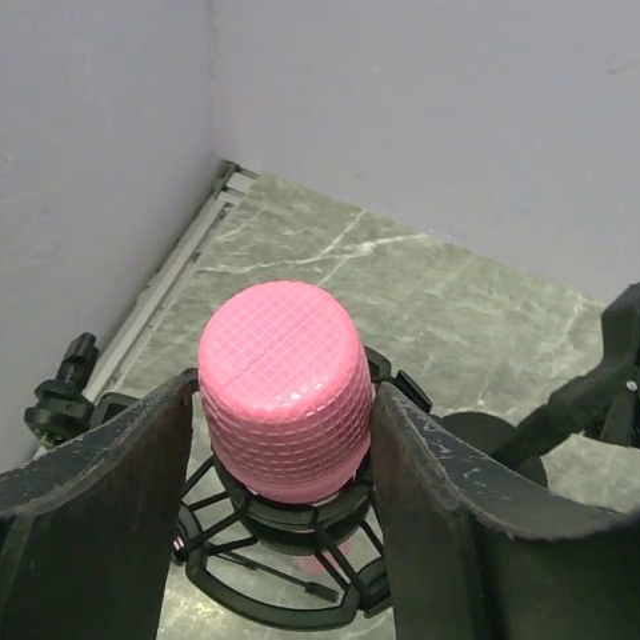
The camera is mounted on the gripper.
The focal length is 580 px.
Hey, how wide's the microphone located at (280,352)? Answer in a sentence.
I'd put it at 1.5 inches.
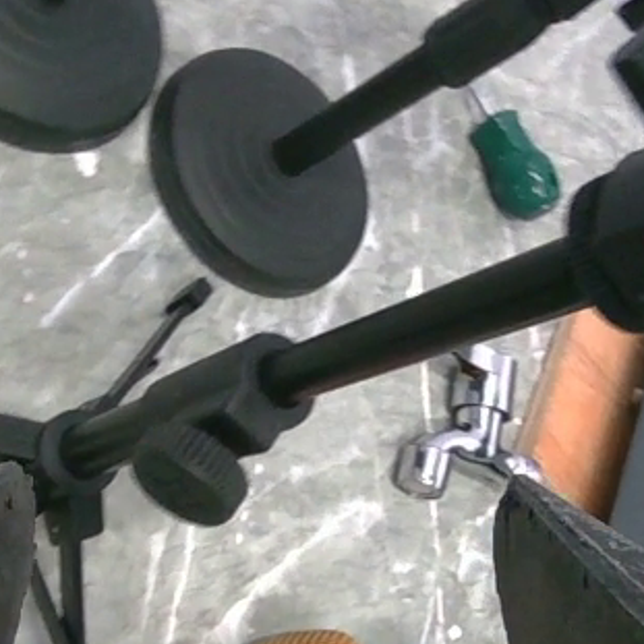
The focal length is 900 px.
Hey, how wide's the small knob located at (189,475)? Answer in a sentence.
I'd put it at 0.8 inches.
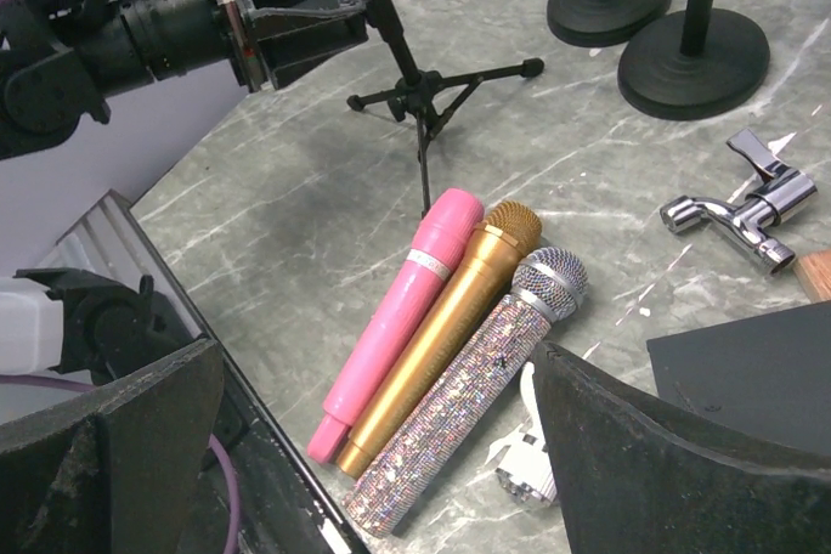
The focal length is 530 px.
Hey, how wide's the pink mic? Answer in a sentence.
I'd put it at 1.3 inches.
